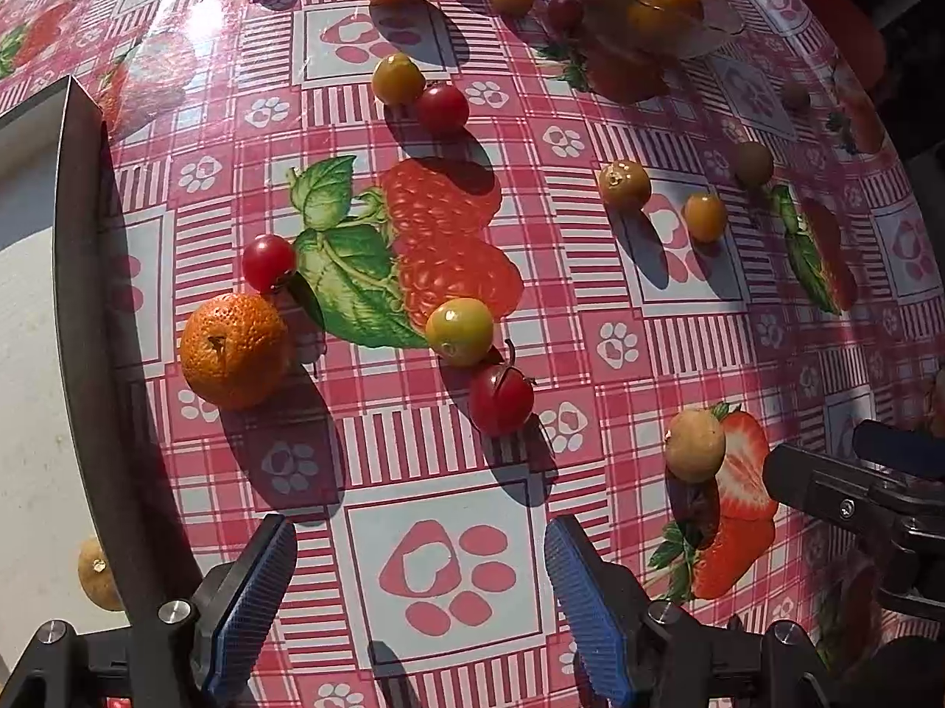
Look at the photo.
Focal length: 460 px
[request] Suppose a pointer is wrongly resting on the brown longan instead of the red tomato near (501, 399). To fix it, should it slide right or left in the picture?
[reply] right
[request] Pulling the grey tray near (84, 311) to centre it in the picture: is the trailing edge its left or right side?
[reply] left
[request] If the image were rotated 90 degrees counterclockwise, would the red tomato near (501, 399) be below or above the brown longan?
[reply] above
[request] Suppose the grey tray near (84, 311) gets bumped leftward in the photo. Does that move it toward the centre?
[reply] no
